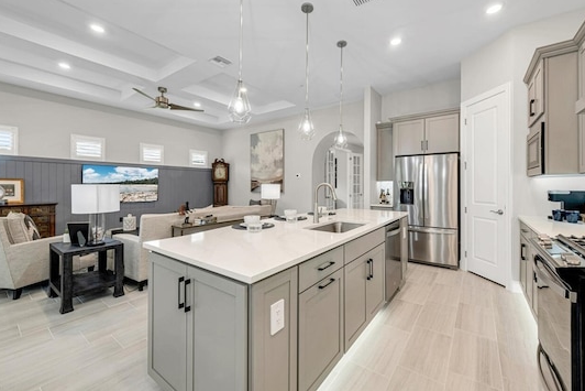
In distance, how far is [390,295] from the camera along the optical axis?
257 cm

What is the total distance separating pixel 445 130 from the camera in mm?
3815

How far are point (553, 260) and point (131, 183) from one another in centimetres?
745

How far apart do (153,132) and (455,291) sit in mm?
7453

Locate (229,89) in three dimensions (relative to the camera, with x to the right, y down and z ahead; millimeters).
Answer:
(-1403, -2404, 5580)

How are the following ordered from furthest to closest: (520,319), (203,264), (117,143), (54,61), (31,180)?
(117,143) > (31,180) > (54,61) > (520,319) > (203,264)

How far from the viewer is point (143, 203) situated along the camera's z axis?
259 inches

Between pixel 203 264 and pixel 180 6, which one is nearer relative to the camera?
pixel 203 264

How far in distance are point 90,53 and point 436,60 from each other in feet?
17.4

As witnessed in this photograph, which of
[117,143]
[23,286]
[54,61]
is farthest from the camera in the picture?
[117,143]

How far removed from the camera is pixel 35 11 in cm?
300

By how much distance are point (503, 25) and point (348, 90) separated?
2578 mm

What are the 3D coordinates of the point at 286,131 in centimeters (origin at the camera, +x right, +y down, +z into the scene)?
(-14, -179, 681)

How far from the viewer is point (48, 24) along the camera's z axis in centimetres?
327

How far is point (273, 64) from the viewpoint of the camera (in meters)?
3.94

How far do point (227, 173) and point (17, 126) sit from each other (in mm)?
4470

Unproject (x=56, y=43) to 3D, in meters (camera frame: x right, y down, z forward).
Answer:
(-3.28, -2.14, 3.56)

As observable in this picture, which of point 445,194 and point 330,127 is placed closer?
point 445,194

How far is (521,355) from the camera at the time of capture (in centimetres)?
181

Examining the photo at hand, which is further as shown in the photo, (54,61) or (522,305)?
(54,61)

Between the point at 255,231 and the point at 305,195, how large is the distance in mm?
4482

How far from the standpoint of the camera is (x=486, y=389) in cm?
155

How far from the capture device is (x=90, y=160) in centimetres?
572
